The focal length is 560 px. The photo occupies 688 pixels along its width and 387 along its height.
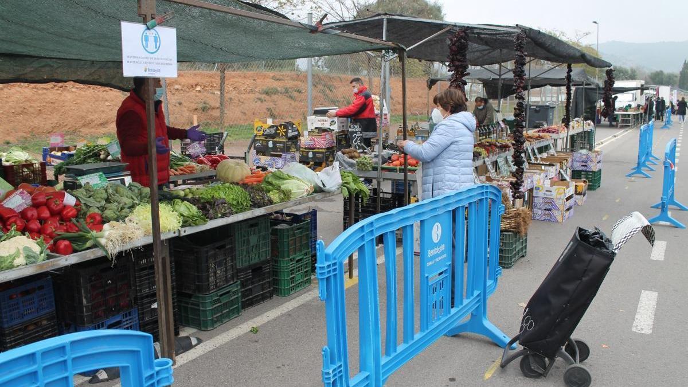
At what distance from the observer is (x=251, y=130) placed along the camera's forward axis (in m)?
22.7

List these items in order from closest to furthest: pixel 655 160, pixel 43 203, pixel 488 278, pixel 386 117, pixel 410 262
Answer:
pixel 410 262 < pixel 43 203 < pixel 488 278 < pixel 386 117 < pixel 655 160

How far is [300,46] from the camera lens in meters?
6.38

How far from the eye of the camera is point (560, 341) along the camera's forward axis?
13.2 ft

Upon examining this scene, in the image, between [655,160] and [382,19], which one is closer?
[382,19]

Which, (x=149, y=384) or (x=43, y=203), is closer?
(x=149, y=384)

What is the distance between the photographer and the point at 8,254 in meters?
3.47

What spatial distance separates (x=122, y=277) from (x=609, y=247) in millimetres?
3699

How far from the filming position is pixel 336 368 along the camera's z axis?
278 centimetres

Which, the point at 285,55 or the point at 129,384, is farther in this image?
the point at 285,55

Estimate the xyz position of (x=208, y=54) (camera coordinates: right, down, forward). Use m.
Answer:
(-1.79, -1.84, 7.36)

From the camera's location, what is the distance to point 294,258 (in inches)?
237

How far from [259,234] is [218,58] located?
311 centimetres

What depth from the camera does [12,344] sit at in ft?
13.1

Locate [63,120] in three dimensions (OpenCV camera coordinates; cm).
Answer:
(-1081, -281, 2152)

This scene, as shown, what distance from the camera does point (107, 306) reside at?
4.41 meters

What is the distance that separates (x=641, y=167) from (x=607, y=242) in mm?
13455

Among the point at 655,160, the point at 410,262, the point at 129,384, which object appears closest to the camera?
the point at 129,384

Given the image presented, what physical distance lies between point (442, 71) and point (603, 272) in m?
28.6

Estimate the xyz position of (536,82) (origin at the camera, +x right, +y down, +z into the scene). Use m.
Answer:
(7.35, -4.22, 21.25)

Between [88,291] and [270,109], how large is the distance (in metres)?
23.1

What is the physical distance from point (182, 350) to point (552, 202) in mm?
7147

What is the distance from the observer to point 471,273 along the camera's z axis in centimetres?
454
